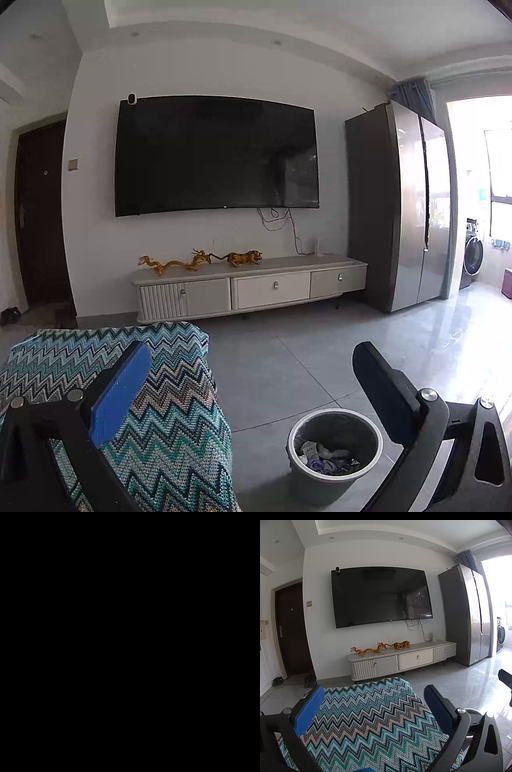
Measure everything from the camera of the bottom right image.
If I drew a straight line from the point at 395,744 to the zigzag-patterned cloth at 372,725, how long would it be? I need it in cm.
~11.9 cm
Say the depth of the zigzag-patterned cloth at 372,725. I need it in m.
Maybe 0.352 m.
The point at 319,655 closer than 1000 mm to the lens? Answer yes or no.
No
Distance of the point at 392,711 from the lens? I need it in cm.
It's about 42.4 cm away.
